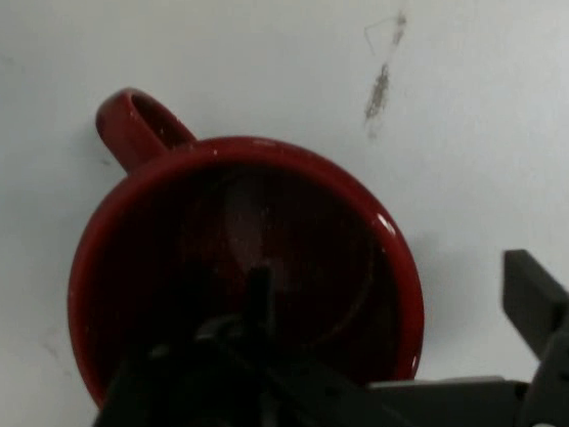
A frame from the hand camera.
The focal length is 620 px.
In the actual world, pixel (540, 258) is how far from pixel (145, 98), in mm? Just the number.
171
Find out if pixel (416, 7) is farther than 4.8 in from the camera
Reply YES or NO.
YES
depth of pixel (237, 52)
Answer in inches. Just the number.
10
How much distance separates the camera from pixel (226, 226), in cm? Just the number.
24
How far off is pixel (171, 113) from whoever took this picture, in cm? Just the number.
25
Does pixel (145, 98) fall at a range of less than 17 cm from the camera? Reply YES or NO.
NO
